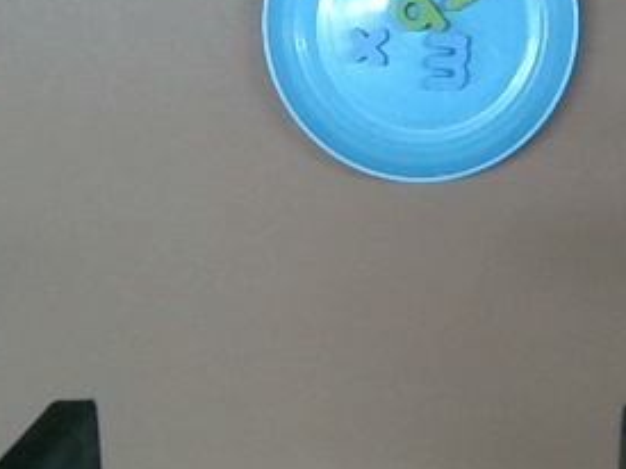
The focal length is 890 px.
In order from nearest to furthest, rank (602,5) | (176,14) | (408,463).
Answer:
(602,5), (176,14), (408,463)

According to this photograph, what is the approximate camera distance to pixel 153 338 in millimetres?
639

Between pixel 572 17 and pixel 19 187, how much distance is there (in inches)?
15.29

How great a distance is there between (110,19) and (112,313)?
0.661ft

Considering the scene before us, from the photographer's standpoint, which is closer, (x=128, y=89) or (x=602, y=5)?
(x=602, y=5)

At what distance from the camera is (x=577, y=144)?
0.561 metres

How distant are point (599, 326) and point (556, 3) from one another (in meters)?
0.218

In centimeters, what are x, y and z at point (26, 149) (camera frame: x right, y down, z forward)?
(-19.3, -6.0, 62.2)

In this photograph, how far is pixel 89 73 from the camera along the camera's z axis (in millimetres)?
603

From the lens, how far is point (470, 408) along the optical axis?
2.013ft

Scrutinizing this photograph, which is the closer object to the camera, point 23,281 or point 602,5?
point 602,5

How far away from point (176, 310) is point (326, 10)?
23.1cm

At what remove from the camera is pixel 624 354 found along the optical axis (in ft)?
1.927

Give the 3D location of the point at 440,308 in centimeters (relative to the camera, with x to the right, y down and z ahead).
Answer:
(8.7, 4.9, 60.1)

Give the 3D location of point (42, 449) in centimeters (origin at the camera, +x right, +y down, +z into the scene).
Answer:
(-4.0, 3.1, 14.1)

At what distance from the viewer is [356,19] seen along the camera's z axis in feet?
1.837

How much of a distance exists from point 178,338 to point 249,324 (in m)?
0.051

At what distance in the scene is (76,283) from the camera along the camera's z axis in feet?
2.095

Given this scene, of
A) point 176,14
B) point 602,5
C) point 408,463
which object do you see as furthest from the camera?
point 408,463

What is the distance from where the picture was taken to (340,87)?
57.2cm

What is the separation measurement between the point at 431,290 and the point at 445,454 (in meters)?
0.117

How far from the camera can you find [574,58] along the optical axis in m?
0.549
